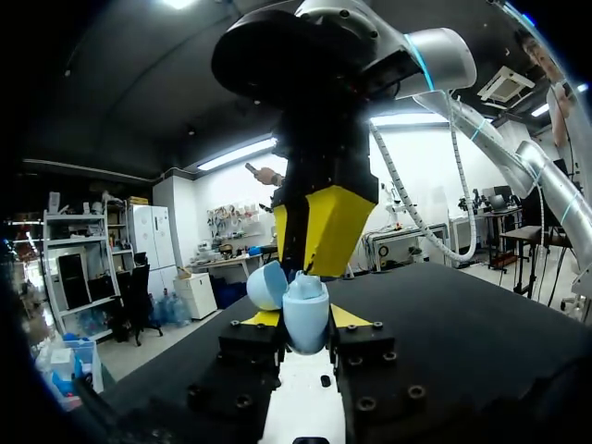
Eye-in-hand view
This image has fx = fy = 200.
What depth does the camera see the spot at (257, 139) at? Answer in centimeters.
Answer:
282.4 centimeters
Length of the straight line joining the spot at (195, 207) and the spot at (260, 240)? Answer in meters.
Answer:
1.692 meters
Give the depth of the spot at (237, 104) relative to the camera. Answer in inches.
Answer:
104.4 inches
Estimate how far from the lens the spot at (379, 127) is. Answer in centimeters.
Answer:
295.5 centimeters
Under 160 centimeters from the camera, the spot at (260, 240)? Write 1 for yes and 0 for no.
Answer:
0
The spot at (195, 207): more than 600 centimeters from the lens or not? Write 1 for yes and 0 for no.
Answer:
0
